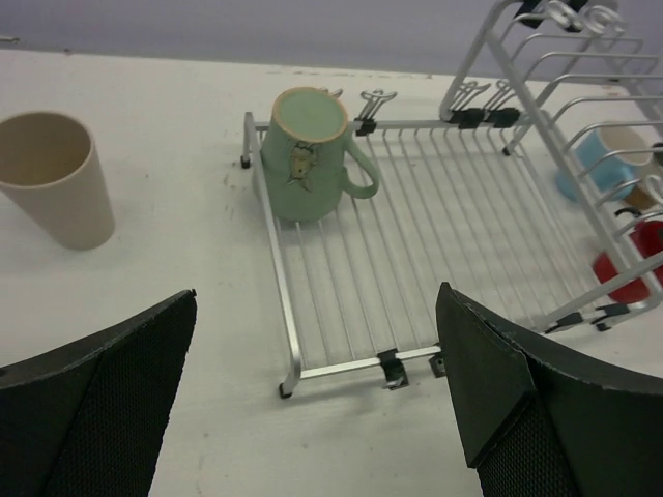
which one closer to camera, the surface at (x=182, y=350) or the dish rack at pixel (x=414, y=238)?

the surface at (x=182, y=350)

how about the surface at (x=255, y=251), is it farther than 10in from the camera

yes

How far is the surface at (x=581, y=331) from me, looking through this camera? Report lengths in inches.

20.1in

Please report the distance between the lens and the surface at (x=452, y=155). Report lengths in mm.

617mm

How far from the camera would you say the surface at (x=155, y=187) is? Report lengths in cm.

48.8cm

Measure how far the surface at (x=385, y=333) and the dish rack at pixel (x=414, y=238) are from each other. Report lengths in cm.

14.0cm

